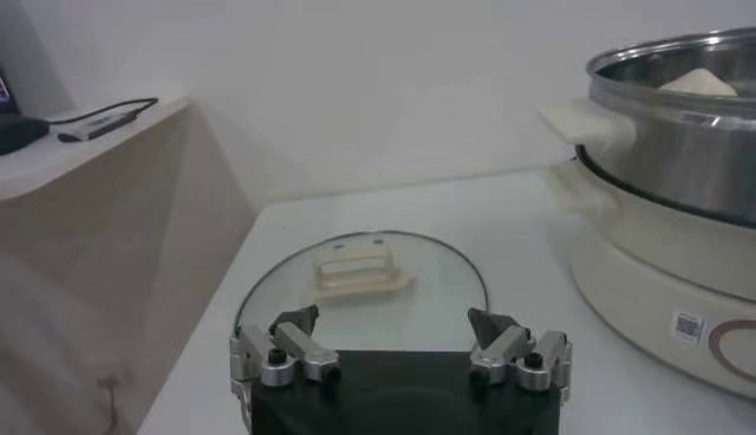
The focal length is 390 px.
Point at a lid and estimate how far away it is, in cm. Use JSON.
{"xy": [392, 286], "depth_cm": 40.5}
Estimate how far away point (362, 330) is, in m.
0.401
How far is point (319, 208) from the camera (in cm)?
64.6
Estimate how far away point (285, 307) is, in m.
0.445
